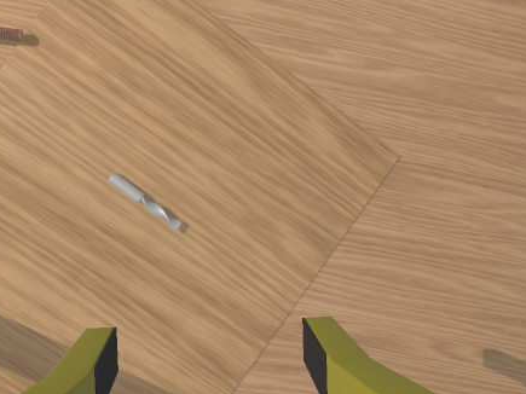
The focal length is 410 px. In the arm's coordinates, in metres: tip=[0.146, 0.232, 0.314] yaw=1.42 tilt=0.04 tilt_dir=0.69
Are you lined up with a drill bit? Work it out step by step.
Drill bit: pixel (139, 197)
Going straight down, the gripper lands at: (198, 211)
Offset right in the picture ~ -0.054 m
Offset up in the picture ~ 0.018 m
Picture right, in the arm's axes = (cos(yaw), sin(yaw)) = (cos(1.42), sin(1.42)) = (0.150, 0.989)
Picture up, in the arm's axes = (-sin(yaw), cos(yaw)) = (-0.989, 0.150)
Move = offset right * picture right + offset up * picture up = -0.054 * (0.150, 0.989) + 0.018 * (-0.989, 0.150) = (-0.026, -0.051) m
New position = tip + move = (0.146, 0.232) + (-0.026, -0.051) = (0.120, 0.181) m
Distance to move = sqrt((-0.026)**2 + (-0.051)**2) = 0.057 m
Lined up (within 0.02 m)? 0.057 >= 0.02, so no
